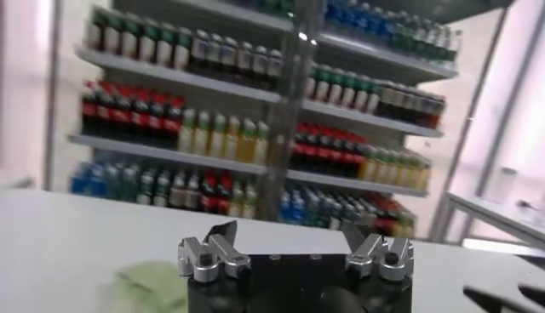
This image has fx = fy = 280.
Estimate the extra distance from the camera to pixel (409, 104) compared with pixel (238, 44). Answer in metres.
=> 0.21
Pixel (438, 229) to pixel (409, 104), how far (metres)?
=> 0.70
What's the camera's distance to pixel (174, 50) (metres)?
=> 1.26
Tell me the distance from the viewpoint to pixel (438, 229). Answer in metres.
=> 1.51
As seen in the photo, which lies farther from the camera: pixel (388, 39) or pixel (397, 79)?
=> pixel (397, 79)
